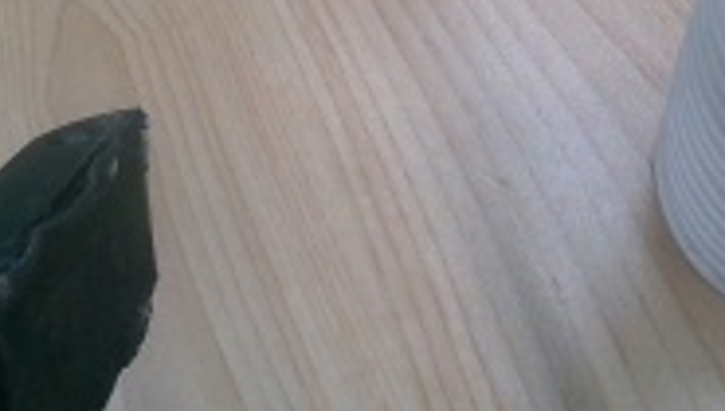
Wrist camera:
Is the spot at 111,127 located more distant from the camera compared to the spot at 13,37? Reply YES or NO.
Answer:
NO
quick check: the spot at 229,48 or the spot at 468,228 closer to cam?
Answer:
the spot at 468,228
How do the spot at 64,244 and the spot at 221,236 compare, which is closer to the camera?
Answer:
the spot at 64,244
